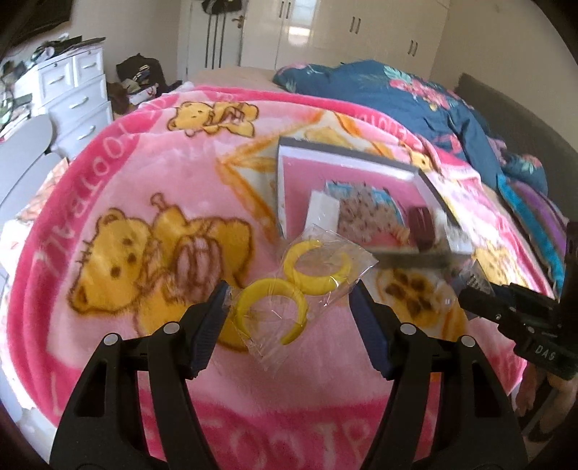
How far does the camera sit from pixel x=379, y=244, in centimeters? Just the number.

27.2

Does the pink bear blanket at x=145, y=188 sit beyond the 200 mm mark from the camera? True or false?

true

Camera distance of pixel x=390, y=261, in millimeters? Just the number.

241

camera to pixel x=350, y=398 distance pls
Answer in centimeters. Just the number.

14.0

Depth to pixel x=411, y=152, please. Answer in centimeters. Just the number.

49.6

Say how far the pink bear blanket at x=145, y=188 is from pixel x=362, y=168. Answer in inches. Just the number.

14.7

